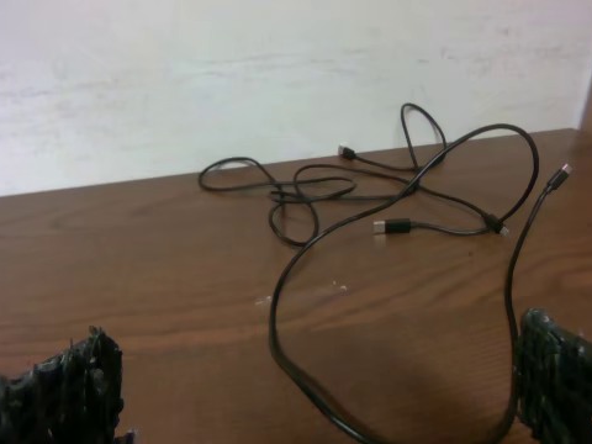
The point at column 299, row 273 appears at a camera distance of thirty-nine centimetres.
The distance separating the point at column 25, row 78 and the point at column 168, row 28 is roughly nineteen centimetres.
The point at column 253, row 366 has a depth from the camera of thirty centimetres.
